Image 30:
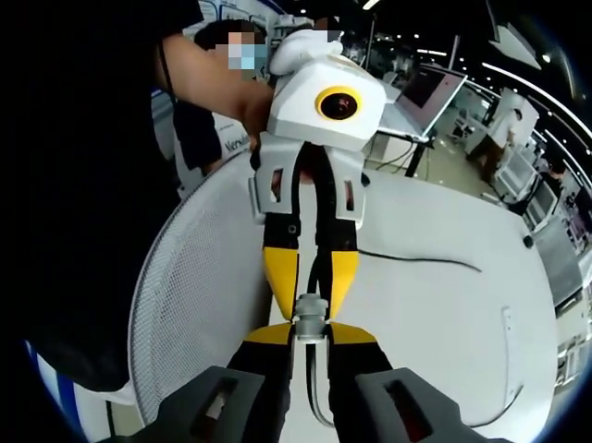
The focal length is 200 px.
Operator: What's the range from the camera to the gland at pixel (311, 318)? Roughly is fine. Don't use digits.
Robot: Eleven centimetres
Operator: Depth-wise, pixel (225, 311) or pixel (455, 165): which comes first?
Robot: Pixel (225, 311)
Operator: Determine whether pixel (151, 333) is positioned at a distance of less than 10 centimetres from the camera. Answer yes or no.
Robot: No
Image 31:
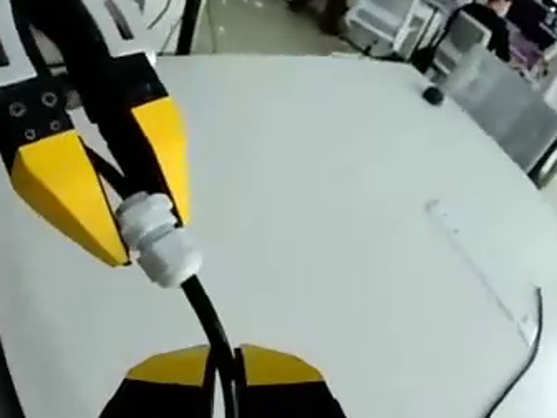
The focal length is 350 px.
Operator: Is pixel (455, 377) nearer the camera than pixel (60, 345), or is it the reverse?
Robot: Pixel (60, 345)
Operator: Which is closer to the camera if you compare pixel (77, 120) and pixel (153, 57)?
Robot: Pixel (153, 57)
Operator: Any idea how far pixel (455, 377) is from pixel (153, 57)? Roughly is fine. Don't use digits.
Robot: Forty-three centimetres
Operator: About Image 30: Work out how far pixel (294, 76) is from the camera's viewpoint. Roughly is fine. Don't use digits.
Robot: Nine centimetres
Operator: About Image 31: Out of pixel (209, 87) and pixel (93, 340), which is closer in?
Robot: Pixel (93, 340)
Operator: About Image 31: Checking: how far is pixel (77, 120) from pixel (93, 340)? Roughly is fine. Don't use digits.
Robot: Twenty-eight centimetres
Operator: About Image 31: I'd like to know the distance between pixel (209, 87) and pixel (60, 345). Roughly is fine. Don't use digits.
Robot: Forty-four centimetres
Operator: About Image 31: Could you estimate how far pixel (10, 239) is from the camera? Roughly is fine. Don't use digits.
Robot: Twenty-six centimetres
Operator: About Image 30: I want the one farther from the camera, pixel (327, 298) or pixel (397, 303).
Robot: Pixel (397, 303)
